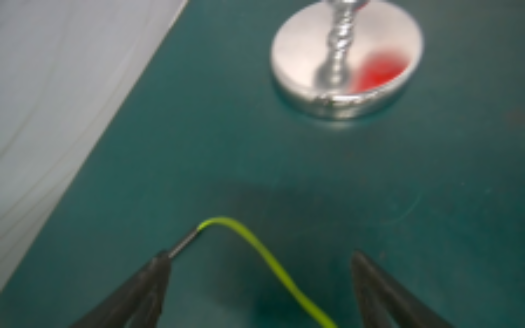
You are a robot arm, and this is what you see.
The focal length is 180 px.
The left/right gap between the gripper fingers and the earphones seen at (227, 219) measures 28 mm to the left.
